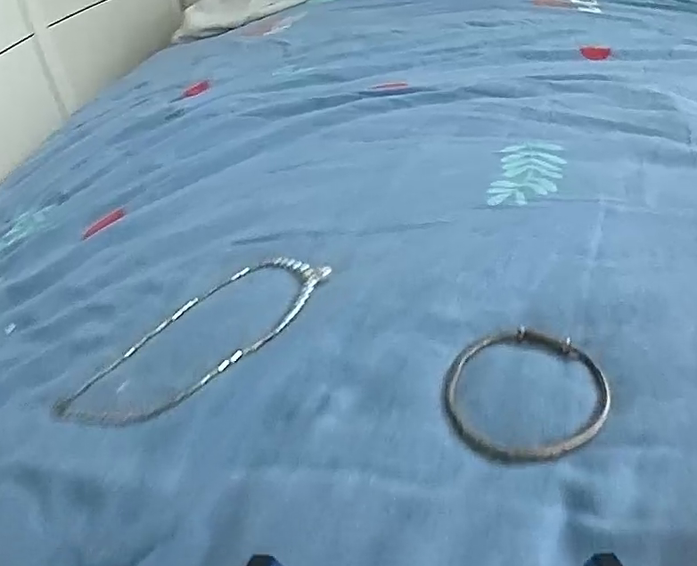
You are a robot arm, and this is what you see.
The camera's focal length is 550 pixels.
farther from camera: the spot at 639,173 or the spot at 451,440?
spot at 639,173
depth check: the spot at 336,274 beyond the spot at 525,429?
yes
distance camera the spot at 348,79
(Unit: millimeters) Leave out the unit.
599
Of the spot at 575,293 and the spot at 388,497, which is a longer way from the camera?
spot at 575,293
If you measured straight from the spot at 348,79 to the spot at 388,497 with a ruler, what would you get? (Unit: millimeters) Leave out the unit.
514
